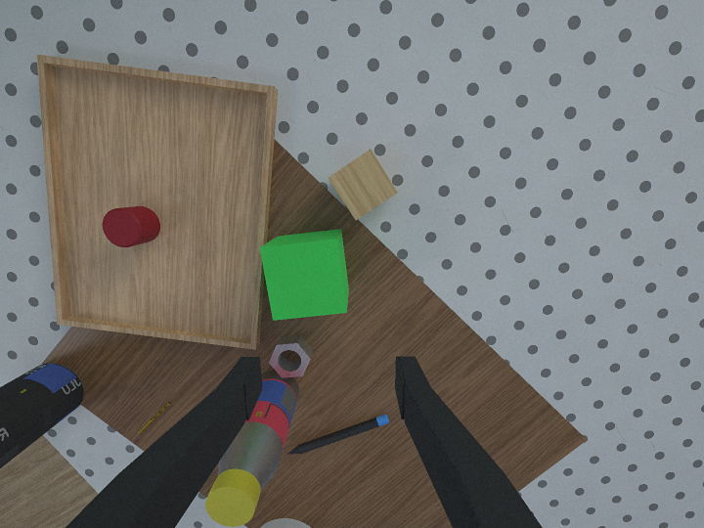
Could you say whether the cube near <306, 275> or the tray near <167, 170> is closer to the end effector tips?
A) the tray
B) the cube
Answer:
B
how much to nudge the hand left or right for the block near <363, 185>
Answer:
Right by 0.019 m
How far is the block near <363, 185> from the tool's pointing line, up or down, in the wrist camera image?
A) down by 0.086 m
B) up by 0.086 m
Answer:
B
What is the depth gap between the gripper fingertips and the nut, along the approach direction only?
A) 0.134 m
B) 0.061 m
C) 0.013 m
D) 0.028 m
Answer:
A
